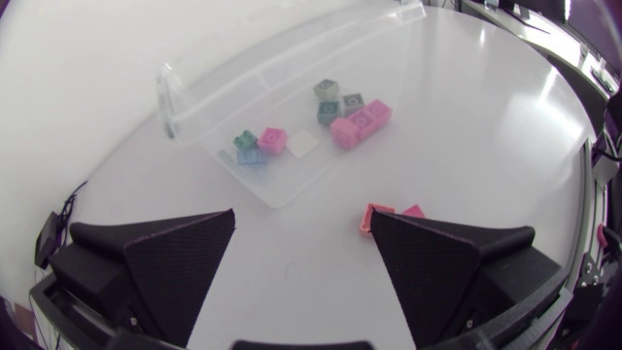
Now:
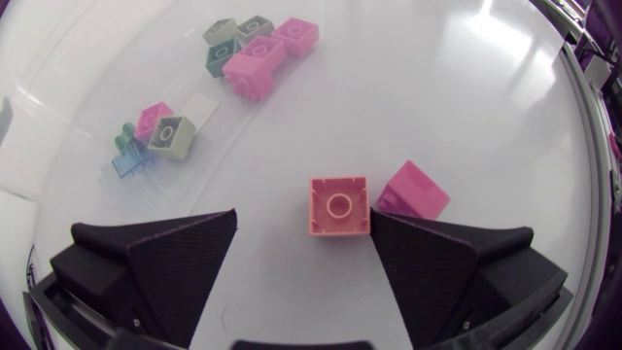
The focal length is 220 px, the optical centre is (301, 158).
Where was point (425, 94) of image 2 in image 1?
[446, 173]
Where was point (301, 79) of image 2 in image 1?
[375, 144]
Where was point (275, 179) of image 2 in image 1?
[346, 199]
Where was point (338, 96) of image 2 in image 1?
[394, 162]
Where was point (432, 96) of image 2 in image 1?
[450, 175]
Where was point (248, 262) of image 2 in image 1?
[316, 239]
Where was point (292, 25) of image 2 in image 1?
[376, 105]
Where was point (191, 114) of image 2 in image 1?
[298, 143]
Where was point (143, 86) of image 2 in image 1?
[256, 104]
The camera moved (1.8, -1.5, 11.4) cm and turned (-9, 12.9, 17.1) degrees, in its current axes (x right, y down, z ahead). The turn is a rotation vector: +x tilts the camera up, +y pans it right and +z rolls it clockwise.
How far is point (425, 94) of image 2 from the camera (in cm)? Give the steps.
Match in image 1: (446, 173)
Lens distortion: too large to triangulate
Depth ~ 15.5 cm
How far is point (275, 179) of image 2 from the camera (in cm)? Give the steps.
Match in image 1: (346, 199)
Lens distortion: small
Without the rotation = (346, 199) rotated by (9, -12.9, -17.1) degrees = (301, 157)
Disparity in x = 301 - 275 = 26 px
Pixels from centre = 301 - 301 = 0 px
Depth = (focal length * move right - pixels from centre * move ahead) / disparity = (220 * 1.8 - 0 * 11.4) / 26 = (396 - 0) / 26 = 396 / 26 = 15.2 cm
